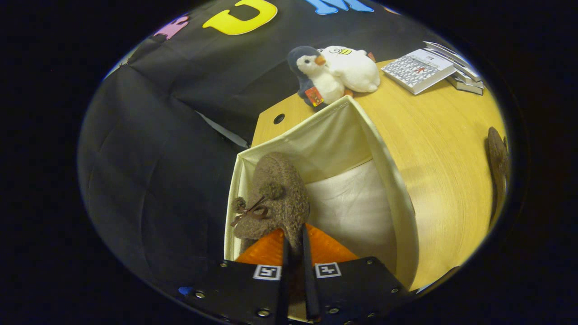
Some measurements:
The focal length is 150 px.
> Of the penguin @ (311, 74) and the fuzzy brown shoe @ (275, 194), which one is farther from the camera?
penguin
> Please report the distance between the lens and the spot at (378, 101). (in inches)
12
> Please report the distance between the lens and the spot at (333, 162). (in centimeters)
25
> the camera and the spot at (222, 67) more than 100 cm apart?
no
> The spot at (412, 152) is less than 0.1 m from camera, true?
no
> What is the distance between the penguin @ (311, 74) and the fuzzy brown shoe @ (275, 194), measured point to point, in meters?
0.34
